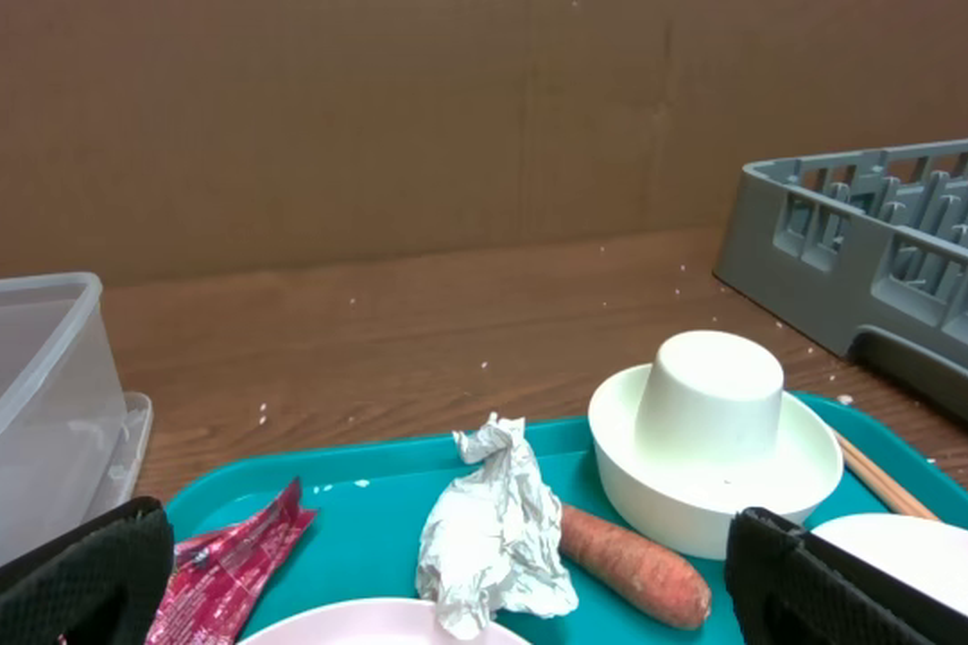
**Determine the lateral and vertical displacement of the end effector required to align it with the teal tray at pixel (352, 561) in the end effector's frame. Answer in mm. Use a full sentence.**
The sideways and vertical offset from the gripper's axis to the teal tray at pixel (352, 561) is 49 mm to the left and 160 mm down.

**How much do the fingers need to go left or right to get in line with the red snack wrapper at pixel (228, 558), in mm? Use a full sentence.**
With respect to the gripper tips, the lateral displacement of the red snack wrapper at pixel (228, 558) is 102 mm to the left.

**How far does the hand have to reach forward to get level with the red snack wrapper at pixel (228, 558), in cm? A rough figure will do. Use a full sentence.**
Counting only the direction the gripper points, the red snack wrapper at pixel (228, 558) is ahead of the jaw tips by 12 cm.

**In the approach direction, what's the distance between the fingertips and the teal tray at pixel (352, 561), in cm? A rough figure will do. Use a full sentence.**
The teal tray at pixel (352, 561) lies ahead of the gripper tips, along the gripper axis, by 14 cm.

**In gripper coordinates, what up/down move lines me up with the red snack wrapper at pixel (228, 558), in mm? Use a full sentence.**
The gripper's vertical error to the red snack wrapper at pixel (228, 558), expressed in its own frame, is 141 mm down.

